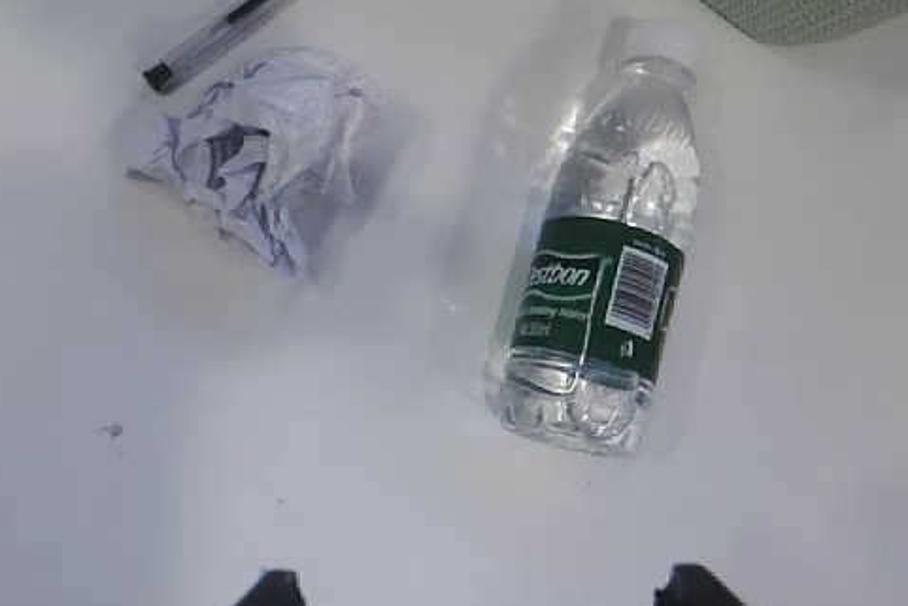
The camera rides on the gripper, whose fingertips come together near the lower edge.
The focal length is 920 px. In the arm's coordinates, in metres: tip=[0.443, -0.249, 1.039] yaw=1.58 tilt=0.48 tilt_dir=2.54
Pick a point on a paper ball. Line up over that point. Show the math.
Paper ball: at (259, 144)
Where the gripper would land: (281, 445)
Error right in the picture ~ -0.009 m
Error up in the picture ~ 0.107 m
Picture right, in the arm's axes = (cos(yaw), sin(yaw)) = (cos(1.58), sin(1.58)) = (-0.009, 1.000)
Picture up, in the arm's axes = (-sin(yaw), cos(yaw)) = (-1.000, -0.009)
Move = error right * picture right + error up * picture up = -0.009 * (-0.009, 1.000) + 0.107 * (-1.000, -0.009) = (-0.107, -0.010) m
New position = tip + move = (0.443, -0.249) + (-0.107, -0.010) = (0.336, -0.259) m
Length of the move = sqrt((-0.107)**2 + (-0.010)**2) = 0.107 m
Already lined up (within 0.02 m)? 0.107 >= 0.02, so no
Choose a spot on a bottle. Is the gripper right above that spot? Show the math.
Bottle: at (608, 267)
Where the gripper would land: (281, 445)
Error right in the picture ~ 0.116 m
Error up in the picture ~ 0.067 m
Picture right, in the arm's axes = (cos(yaw), sin(yaw)) = (cos(1.58), sin(1.58)) = (-0.009, 1.000)
Picture up, in the arm's axes = (-sin(yaw), cos(yaw)) = (-1.000, -0.009)
Move = error right * picture right + error up * picture up = 0.116 * (-0.009, 1.000) + 0.067 * (-1.000, -0.009) = (-0.068, 0.115) m
New position = tip + move = (0.443, -0.249) + (-0.068, 0.115) = (0.375, -0.134) m
Length of the move = sqrt((-0.068)**2 + 0.115**2) = 0.134 m
Lined up (within 0.02 m)? 0.134 >= 0.02, so no
